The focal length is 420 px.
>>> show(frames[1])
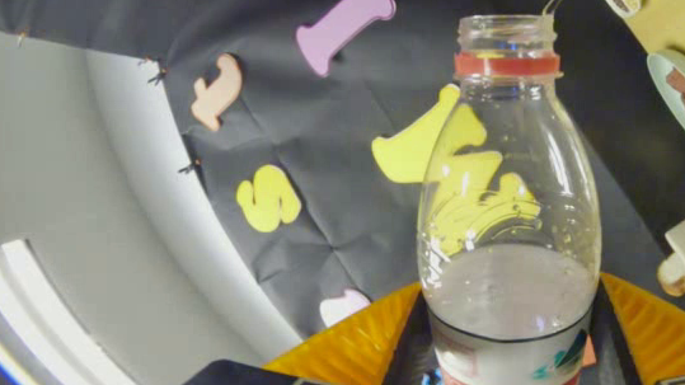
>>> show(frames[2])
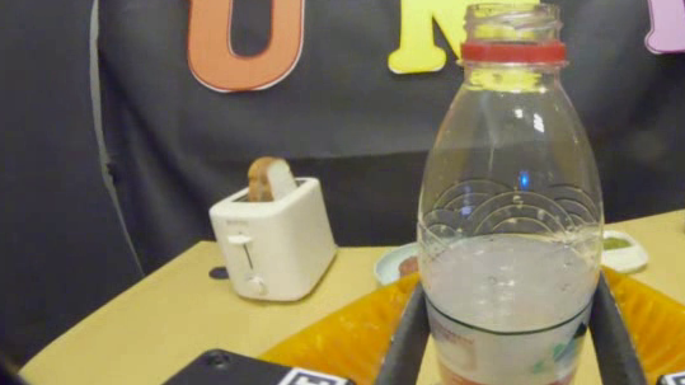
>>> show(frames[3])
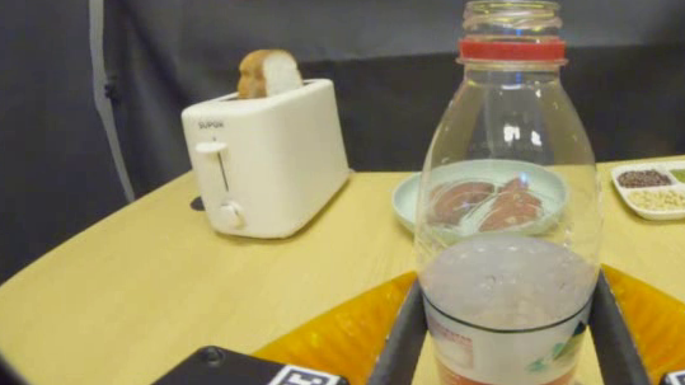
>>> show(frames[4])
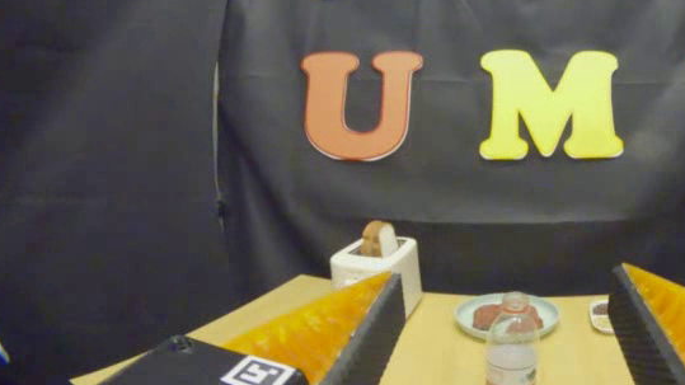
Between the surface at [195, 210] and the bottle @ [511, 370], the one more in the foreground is the bottle @ [511, 370].
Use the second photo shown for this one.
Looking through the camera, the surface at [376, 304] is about 133 millimeters away.
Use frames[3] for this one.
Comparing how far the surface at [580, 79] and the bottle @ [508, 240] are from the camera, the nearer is the bottle @ [508, 240].
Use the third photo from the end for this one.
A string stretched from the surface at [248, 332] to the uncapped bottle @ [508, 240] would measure 510 millimeters.
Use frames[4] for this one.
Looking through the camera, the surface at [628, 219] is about 798 millimeters away.
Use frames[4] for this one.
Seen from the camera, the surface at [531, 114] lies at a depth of 883 millimeters.
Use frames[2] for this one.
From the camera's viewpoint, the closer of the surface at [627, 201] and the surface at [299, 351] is the surface at [299, 351].
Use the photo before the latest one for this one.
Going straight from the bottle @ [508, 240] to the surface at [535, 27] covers 61 millimeters.
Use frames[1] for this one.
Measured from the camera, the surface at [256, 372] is 91 millimeters away.
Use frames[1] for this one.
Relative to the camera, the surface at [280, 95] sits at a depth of 1169 millimeters.
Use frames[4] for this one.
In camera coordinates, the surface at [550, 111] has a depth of 865 millimeters.
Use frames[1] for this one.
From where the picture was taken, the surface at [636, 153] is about 605 millimeters away.
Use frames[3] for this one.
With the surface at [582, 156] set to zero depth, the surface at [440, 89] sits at 513 millimeters.
